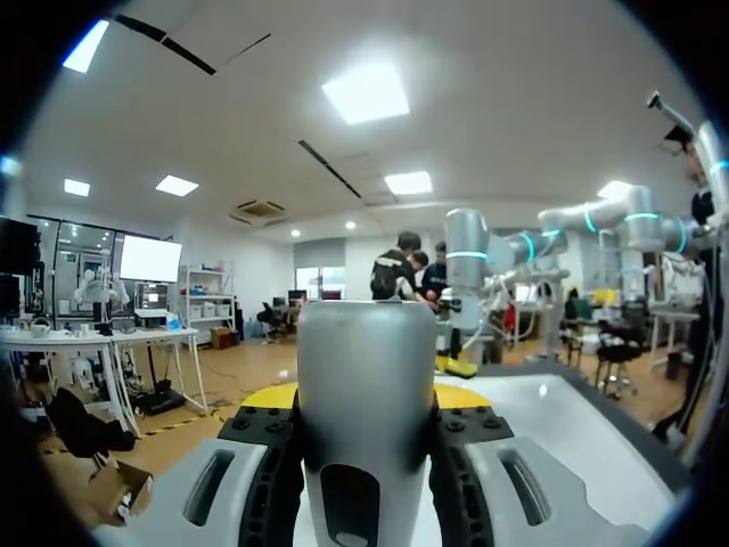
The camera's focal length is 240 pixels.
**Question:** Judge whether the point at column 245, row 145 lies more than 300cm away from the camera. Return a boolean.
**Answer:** False

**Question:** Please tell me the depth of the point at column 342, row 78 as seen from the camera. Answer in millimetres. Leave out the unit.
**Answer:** 1303

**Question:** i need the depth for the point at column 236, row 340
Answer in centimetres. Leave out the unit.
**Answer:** 412.5

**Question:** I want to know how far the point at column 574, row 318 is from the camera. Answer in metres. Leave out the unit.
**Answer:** 1.861

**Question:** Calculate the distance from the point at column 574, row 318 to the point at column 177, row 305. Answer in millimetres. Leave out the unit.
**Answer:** 6027

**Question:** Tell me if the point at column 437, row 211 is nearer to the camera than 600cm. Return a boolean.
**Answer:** True

